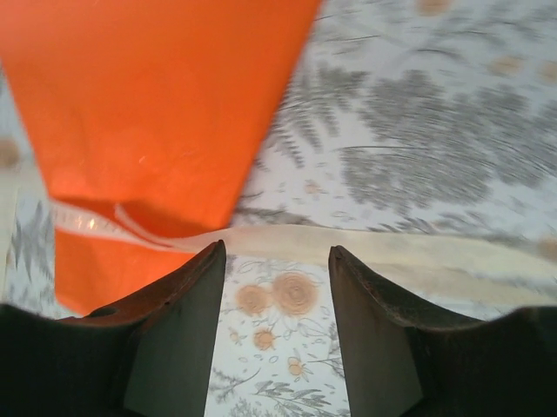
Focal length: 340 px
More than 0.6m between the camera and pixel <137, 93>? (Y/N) N
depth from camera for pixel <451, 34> about 0.240m
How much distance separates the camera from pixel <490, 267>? about 0.249m
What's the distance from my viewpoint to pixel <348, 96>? about 0.267m
